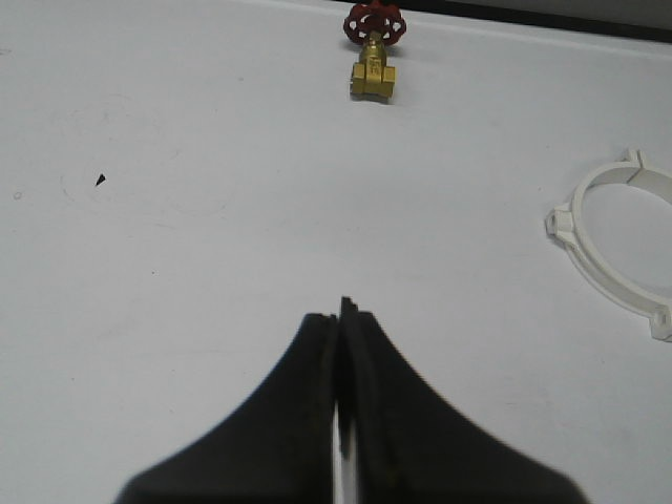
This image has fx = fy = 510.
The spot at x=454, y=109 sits 17.2 inches from the camera.
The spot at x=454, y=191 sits 15.4 inches from the camera.
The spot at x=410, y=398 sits 3.2 inches from the camera.
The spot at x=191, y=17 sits 18.0 inches from the camera.
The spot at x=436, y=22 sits 19.4 inches from the camera.
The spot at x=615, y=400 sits 12.6 inches from the camera.
